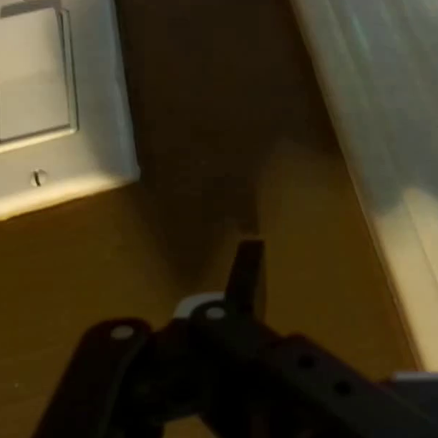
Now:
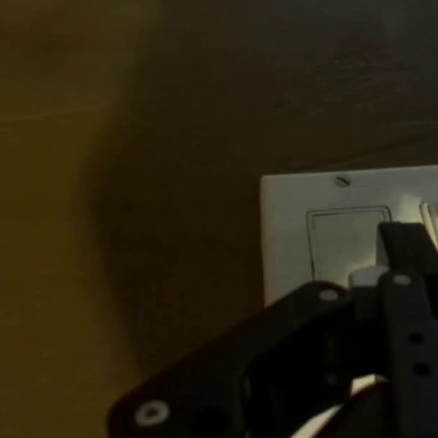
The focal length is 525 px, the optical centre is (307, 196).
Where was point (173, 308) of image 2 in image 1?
out of view
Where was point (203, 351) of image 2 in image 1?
on the gripper
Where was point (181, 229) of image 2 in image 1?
out of view
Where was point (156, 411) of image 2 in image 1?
on the gripper
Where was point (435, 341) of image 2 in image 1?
on the gripper
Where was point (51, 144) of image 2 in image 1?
out of view
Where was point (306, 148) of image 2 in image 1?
out of view
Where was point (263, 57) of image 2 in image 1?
out of view
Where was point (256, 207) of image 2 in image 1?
out of view
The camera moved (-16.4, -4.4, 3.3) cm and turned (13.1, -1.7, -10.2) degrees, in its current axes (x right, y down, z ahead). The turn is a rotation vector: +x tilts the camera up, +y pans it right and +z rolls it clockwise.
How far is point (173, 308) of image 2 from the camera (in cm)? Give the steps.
Same point in image 1: out of view, so can't triangulate
Depth by eye ~ 18.6 cm
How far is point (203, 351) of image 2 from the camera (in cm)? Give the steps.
Same point in image 1: it moves with the camera, so can't triangulate
Depth by eye ~ 10.2 cm
